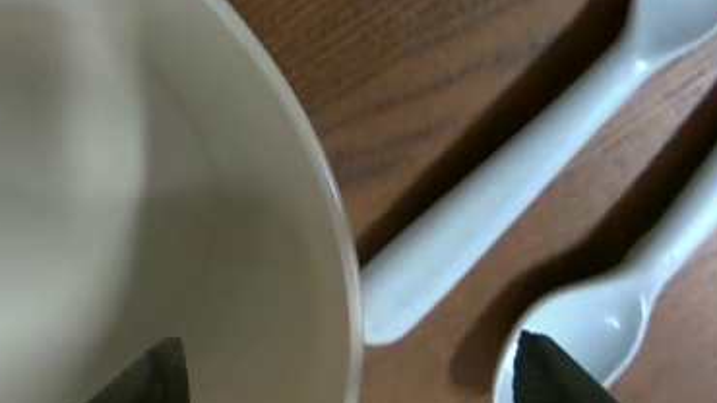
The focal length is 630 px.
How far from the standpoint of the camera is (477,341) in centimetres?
18.5

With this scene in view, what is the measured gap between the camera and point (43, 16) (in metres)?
0.146

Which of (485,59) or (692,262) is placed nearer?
(485,59)

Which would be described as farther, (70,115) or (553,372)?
(70,115)

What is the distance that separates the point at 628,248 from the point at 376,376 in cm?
7.9

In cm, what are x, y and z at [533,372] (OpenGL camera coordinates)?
(2.3, -2.2, -8.6)

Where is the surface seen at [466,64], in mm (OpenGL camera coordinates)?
(27, 34, -154)

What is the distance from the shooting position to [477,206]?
0.520 feet

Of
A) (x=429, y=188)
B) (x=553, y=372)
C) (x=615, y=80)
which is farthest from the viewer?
(x=429, y=188)

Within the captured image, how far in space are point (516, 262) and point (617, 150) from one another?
0.131ft

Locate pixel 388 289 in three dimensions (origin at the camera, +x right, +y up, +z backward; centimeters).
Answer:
(0.8, -2.3, -16.9)

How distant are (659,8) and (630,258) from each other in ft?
0.210

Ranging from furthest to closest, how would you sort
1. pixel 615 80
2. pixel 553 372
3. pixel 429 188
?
pixel 429 188, pixel 615 80, pixel 553 372

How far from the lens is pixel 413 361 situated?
0.188m

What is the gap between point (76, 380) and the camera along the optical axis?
0.604ft

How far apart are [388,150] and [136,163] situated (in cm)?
6.6

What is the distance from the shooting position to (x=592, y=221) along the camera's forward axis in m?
0.171

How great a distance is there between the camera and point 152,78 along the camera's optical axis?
152 mm

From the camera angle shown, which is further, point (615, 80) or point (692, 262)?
point (692, 262)

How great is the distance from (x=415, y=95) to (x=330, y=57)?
2.4 centimetres

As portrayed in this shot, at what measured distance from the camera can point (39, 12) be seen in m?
0.146

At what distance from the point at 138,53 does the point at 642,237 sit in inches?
5.37

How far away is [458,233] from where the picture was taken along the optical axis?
0.162 metres
